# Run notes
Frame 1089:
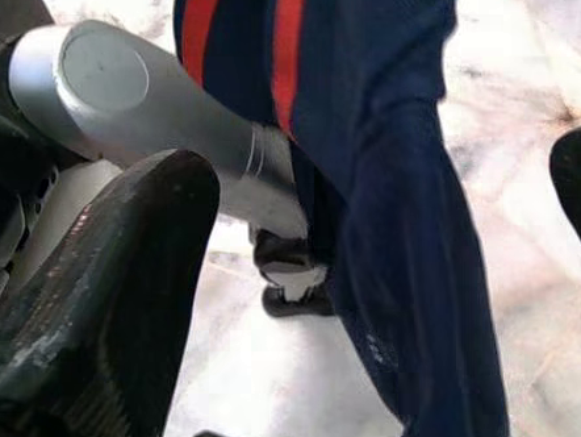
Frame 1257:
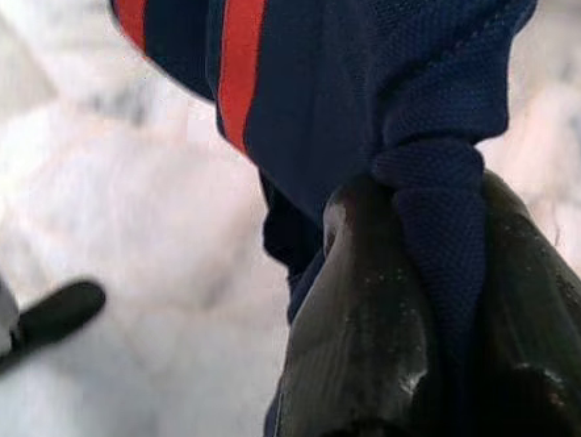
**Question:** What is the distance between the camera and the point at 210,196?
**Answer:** around 0.867 m

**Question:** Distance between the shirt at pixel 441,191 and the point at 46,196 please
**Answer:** around 0.875 m

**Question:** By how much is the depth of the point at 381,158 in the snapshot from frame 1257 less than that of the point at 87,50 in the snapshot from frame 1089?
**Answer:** 0.256 m

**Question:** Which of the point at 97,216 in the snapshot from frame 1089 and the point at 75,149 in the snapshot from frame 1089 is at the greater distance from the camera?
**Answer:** the point at 75,149 in the snapshot from frame 1089

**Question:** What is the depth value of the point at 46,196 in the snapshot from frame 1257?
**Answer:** around 0.846 m

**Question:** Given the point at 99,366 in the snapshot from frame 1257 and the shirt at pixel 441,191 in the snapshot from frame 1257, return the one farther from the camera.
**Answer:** the point at 99,366 in the snapshot from frame 1257

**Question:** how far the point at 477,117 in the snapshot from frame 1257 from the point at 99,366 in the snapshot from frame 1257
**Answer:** around 0.784 m

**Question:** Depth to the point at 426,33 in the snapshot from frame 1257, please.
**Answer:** around 0.069 m

